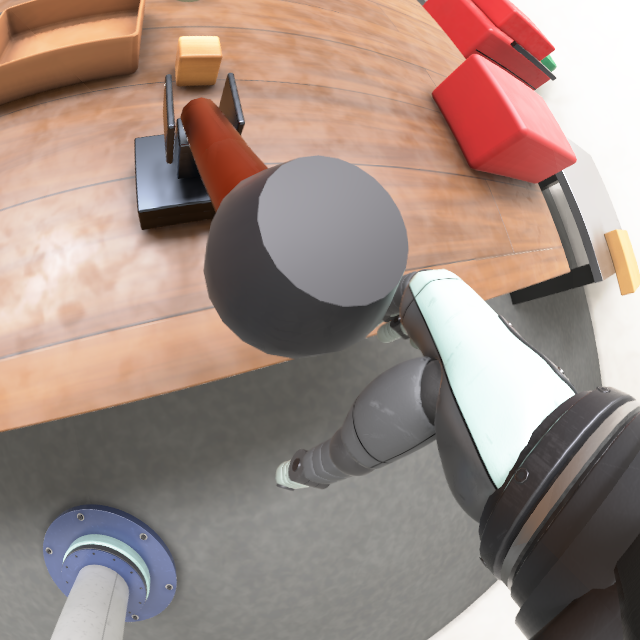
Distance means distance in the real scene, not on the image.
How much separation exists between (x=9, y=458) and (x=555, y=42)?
4.744m

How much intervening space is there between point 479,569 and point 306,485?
2.027m

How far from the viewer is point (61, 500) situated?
0.696m

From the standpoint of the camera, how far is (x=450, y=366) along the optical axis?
0.285 ft

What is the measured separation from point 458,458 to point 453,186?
45.9 cm

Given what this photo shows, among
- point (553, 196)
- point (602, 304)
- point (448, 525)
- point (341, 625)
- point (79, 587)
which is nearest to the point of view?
point (79, 587)

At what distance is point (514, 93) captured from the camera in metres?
0.374

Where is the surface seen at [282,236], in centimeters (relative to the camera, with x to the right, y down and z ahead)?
(-0.7, -1.6, 6.0)

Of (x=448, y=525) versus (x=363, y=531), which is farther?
(x=448, y=525)

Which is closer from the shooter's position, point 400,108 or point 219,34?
point 219,34

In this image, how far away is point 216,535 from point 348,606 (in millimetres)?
697

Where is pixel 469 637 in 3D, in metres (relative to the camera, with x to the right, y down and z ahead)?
(0.814, 1.728, 1.009)

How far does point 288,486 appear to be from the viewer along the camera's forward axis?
0.153m

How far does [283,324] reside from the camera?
0.220 feet

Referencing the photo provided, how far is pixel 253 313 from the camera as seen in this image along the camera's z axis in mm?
67

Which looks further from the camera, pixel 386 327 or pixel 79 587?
pixel 79 587

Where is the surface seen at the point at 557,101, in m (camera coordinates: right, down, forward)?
(2.312, -2.127, 2.028)

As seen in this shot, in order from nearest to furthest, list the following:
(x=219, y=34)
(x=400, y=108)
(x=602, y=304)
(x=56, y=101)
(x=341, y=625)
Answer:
(x=56, y=101) < (x=219, y=34) < (x=400, y=108) < (x=341, y=625) < (x=602, y=304)

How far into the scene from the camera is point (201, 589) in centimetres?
81.2

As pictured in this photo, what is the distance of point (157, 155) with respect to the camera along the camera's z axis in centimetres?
22.6

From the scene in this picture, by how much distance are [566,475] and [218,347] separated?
25.0 cm

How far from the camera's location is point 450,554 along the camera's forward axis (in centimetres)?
125.2

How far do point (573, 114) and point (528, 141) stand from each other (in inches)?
121.92
